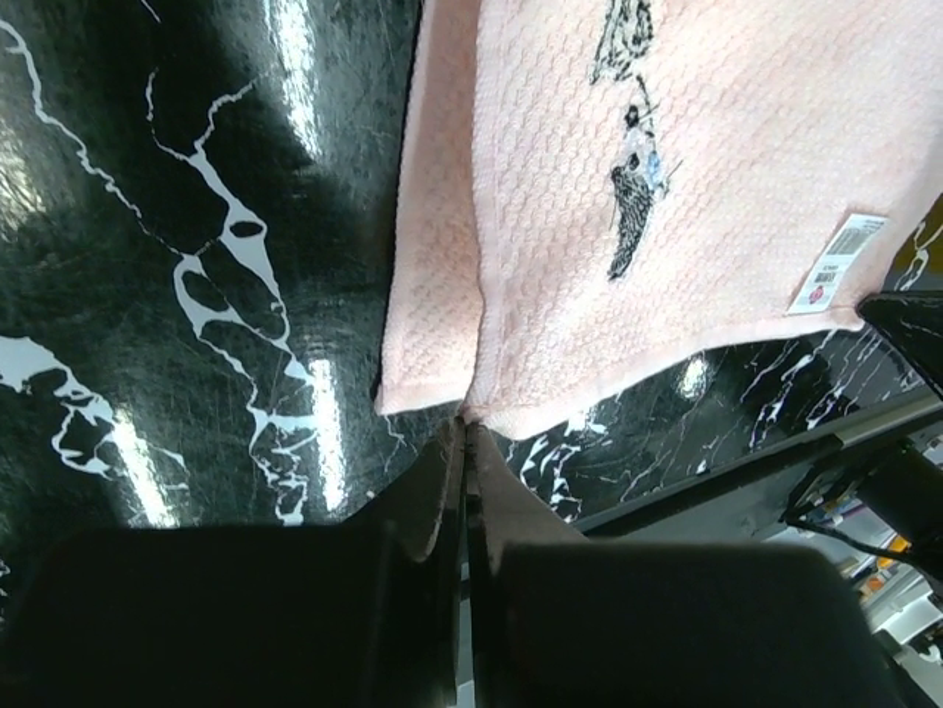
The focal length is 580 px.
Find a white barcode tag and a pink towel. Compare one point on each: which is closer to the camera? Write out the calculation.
White barcode tag: pixel (822, 280), depth ~ 25.7 cm
Pink towel: pixel (634, 173), depth ~ 17.2 cm
Depths: 17.2 < 25.7
Closer to the camera: pink towel
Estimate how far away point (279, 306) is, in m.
0.154
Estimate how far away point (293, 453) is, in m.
0.192
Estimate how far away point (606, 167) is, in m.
0.166
